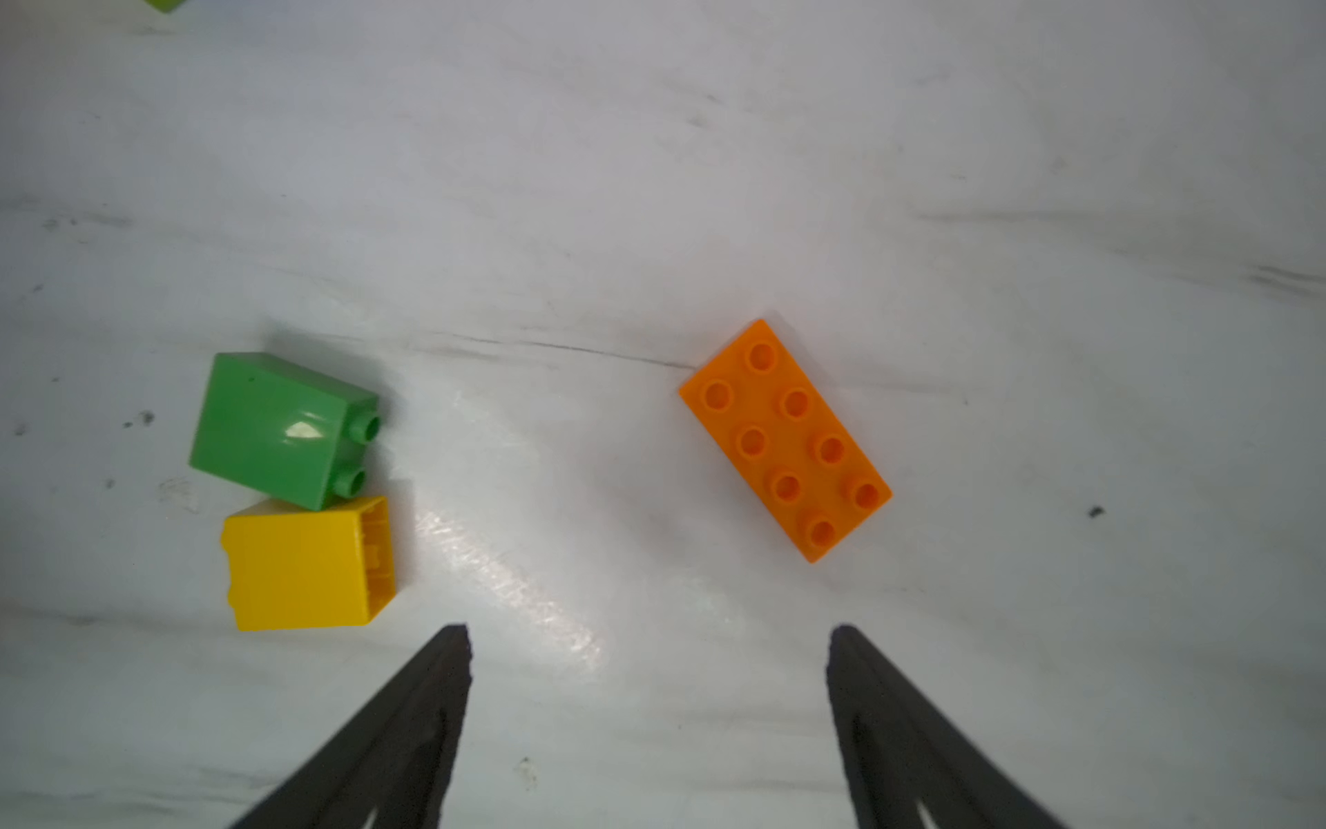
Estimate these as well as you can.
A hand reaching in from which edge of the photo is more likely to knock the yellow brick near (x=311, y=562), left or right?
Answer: left
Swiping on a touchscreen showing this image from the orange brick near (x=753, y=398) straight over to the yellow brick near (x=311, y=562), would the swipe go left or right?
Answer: left
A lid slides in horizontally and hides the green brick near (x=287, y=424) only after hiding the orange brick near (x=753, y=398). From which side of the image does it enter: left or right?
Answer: right
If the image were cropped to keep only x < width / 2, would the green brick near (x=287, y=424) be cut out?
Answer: no
